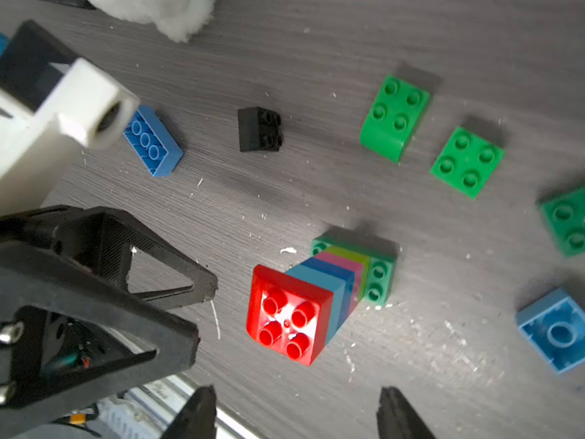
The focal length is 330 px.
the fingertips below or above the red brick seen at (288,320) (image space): below
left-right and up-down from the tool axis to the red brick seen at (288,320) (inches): left: 0.4 and down: 1.3
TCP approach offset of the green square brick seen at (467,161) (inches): 5.5
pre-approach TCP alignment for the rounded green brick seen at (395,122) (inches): right: 2.3 and up: 1.5
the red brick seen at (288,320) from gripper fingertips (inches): 2.9
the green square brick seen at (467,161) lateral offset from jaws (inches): right: 4.0
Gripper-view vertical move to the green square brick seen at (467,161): up
